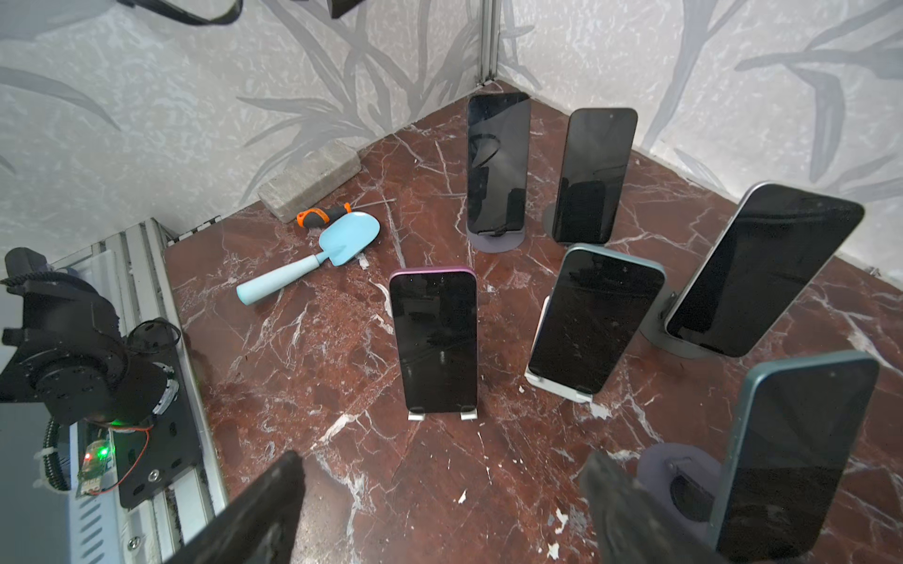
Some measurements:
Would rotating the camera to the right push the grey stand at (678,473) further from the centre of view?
No
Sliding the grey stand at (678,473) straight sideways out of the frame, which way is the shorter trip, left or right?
Right
